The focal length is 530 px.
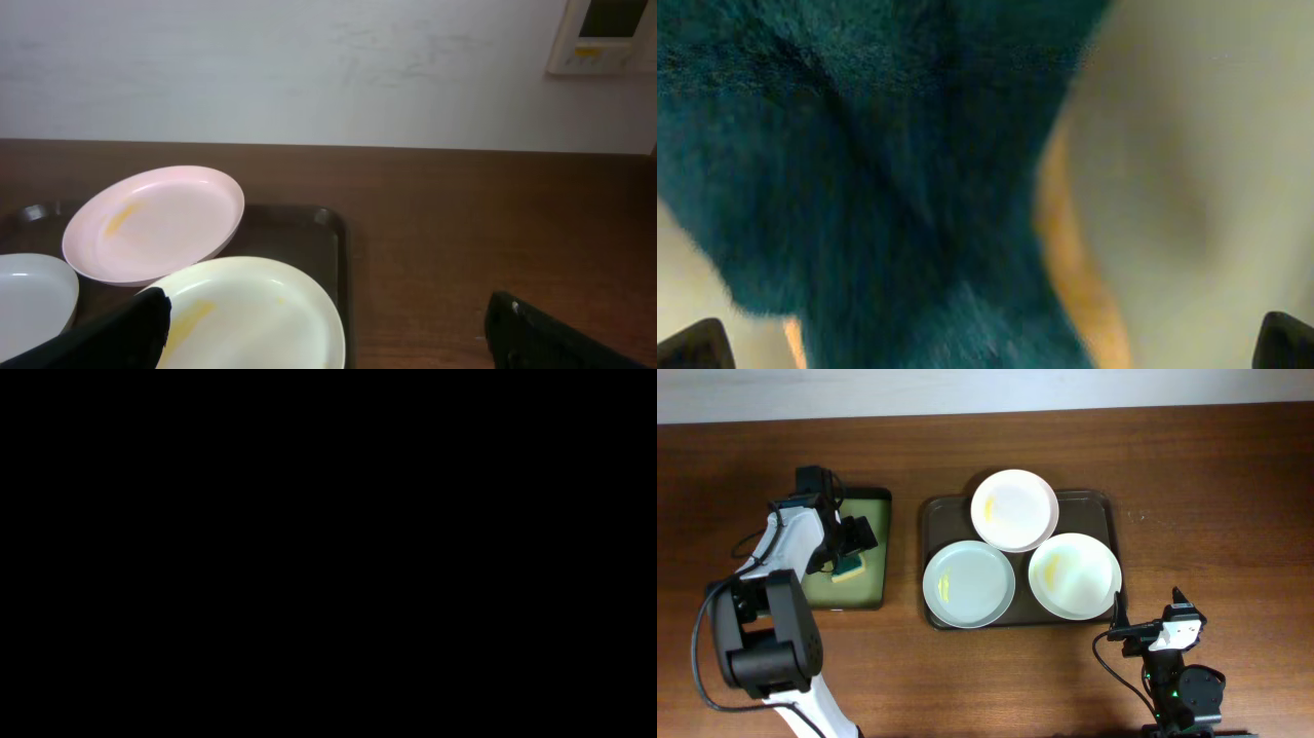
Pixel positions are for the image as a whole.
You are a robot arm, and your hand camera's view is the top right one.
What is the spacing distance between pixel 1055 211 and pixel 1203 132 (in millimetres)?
34

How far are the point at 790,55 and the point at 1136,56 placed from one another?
64 mm

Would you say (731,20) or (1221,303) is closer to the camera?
(731,20)

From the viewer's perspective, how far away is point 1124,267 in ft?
0.374

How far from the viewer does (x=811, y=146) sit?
0.326 feet

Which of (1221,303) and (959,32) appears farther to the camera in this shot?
(1221,303)

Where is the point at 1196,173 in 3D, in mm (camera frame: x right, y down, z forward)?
(43, -2, 107)

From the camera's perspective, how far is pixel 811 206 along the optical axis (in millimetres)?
102

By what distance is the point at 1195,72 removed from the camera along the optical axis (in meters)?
0.101

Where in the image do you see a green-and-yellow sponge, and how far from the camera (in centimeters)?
[866,141], 9.8 centimeters

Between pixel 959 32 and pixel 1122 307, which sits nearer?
pixel 959 32

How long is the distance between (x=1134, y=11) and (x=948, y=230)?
0.178 ft

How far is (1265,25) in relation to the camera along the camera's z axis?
0.323 feet

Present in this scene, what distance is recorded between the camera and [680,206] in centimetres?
10.6

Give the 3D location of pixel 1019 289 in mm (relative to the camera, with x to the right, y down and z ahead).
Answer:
(7, 21, 106)

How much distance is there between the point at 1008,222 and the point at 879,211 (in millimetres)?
25

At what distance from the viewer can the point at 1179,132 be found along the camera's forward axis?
10.5 centimetres

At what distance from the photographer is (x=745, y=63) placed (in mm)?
96
